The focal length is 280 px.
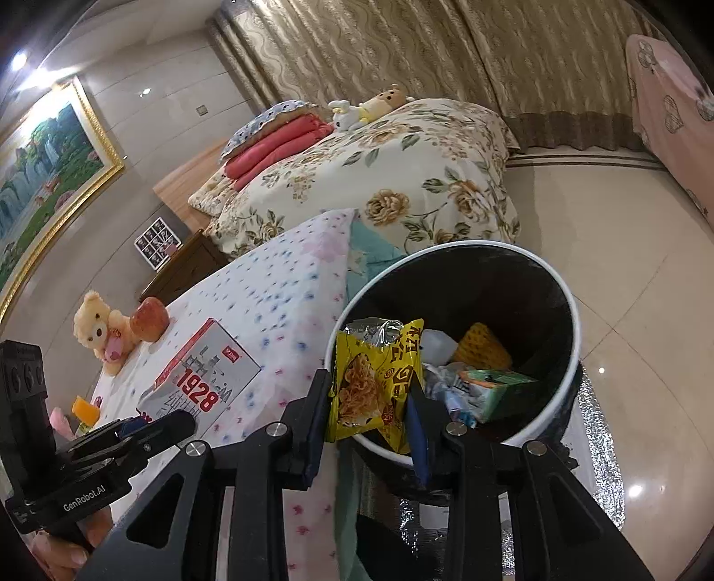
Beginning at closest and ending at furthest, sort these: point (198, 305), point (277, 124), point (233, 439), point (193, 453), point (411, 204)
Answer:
point (193, 453), point (233, 439), point (198, 305), point (411, 204), point (277, 124)

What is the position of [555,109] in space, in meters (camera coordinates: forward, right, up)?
(1.017, 1.160, 1.187)

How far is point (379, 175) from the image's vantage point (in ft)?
2.482

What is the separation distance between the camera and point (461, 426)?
3.11 inches

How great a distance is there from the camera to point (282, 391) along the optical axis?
0.198 m

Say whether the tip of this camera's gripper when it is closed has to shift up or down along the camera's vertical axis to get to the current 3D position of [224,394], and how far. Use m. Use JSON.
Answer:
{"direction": "down", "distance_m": 0.020}

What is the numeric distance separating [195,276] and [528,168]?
193.7 cm

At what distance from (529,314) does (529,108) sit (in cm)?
172.0

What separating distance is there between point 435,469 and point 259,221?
50.21 inches

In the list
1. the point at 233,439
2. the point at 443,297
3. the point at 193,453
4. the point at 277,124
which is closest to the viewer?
the point at 193,453

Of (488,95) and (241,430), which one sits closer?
(241,430)

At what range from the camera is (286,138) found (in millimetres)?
1168

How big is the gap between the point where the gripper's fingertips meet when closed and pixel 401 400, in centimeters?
3.2

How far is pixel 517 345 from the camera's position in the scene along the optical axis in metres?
0.269

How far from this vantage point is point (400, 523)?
0.972 ft

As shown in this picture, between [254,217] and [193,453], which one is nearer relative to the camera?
[193,453]

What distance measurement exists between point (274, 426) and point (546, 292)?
0.697 feet

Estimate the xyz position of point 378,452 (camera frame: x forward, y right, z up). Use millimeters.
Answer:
(150, 9, -88)

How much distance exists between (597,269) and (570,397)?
2.536 feet

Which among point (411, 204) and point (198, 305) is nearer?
point (198, 305)

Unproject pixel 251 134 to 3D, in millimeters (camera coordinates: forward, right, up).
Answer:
(1149, -588, 904)

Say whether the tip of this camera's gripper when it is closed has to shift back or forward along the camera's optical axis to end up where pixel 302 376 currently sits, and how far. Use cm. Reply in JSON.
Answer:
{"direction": "forward", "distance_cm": 8.1}

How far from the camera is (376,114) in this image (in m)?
1.022

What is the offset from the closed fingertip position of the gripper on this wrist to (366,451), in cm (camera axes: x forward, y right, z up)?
(3.9, 0.1, -6.1)

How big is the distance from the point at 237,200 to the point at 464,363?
1366mm

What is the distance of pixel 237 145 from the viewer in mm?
1179

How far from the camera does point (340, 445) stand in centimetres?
19.4
